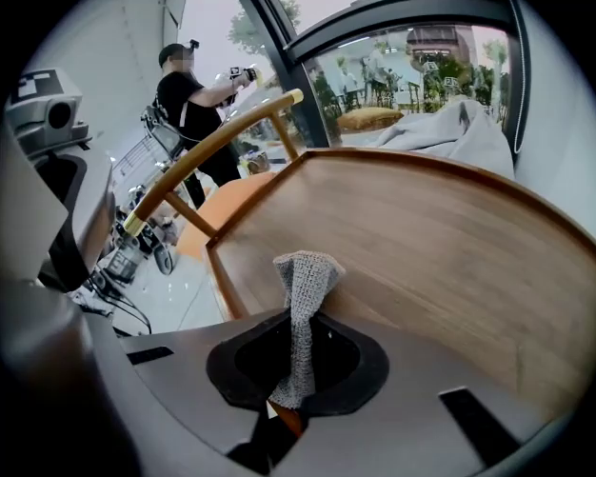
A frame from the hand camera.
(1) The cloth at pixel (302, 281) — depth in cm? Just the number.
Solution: 9
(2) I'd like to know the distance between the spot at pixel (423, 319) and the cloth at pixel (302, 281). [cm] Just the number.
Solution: 9
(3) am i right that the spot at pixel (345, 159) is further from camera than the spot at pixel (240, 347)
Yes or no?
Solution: yes
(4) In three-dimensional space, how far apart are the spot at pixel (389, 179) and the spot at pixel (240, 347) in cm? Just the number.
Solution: 22
